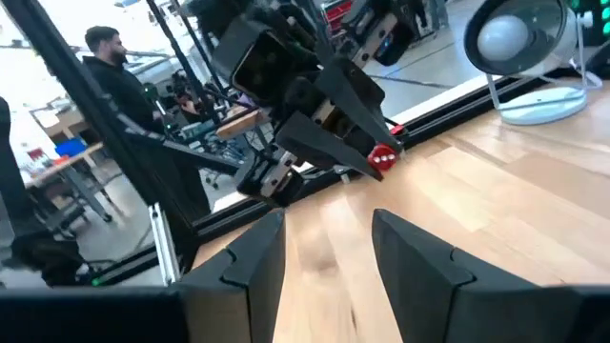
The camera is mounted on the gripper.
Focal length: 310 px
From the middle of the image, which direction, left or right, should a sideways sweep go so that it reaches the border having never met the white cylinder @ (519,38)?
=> left
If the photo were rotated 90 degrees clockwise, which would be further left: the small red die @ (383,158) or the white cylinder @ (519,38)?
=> the small red die
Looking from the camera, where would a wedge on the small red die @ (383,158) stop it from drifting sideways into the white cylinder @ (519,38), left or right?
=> right
